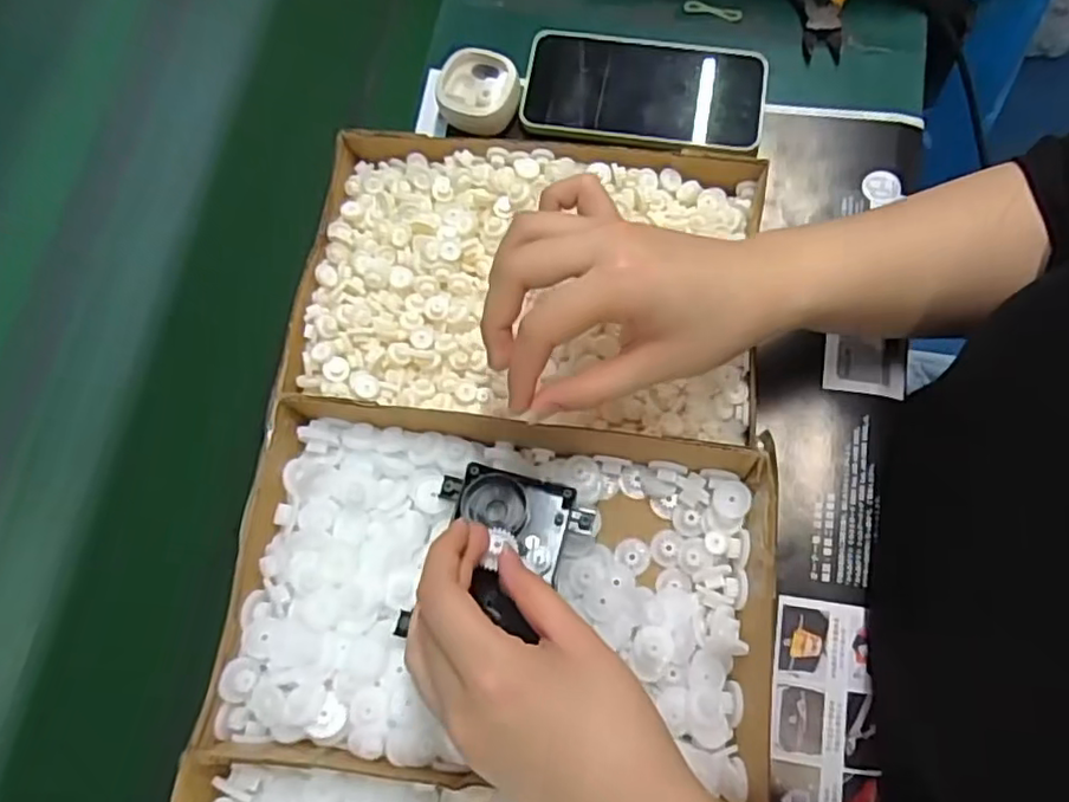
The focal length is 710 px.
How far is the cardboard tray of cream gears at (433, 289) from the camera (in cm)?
41.8
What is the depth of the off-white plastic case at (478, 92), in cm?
47.4
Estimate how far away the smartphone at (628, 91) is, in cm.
48.4
